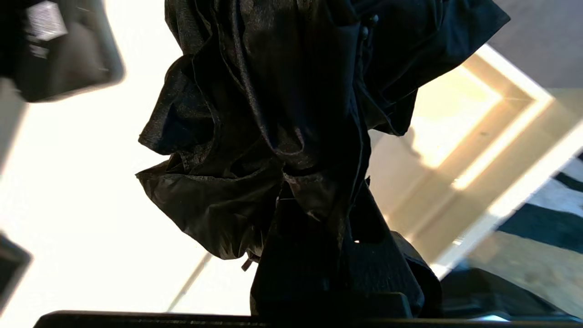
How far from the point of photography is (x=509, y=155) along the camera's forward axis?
298mm

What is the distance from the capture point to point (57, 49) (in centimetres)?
26.2

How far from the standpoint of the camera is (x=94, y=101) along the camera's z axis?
29.6 cm

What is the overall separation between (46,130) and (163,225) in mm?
160

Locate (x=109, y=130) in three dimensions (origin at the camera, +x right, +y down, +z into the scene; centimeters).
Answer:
(-18.9, -3.6, 30.1)

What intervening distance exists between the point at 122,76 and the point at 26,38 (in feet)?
0.269

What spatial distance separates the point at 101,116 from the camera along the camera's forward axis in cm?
29.9

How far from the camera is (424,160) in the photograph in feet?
1.274

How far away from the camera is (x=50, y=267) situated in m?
0.360

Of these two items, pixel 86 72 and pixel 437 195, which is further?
pixel 437 195

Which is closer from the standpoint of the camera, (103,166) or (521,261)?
(103,166)

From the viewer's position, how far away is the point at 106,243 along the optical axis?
1.107 ft

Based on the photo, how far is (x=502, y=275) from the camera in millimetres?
702

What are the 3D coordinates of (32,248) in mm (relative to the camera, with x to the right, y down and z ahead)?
(-320, 103, 356)

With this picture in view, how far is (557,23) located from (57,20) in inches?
31.60

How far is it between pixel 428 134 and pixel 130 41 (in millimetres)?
353

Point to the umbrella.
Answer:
(273, 113)
